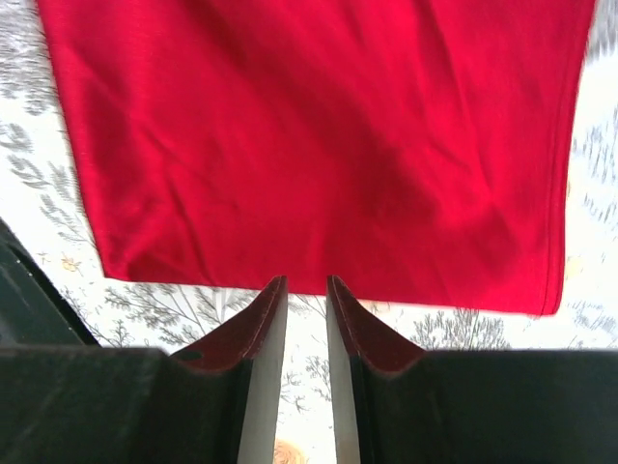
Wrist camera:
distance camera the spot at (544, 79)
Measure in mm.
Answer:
163mm
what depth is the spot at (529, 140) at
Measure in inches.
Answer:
6.7in
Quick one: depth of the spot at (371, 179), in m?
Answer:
0.187m
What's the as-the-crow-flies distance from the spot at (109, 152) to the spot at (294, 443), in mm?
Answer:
217mm
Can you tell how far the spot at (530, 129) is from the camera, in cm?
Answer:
16.9cm
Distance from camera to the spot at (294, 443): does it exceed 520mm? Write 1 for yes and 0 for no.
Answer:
0
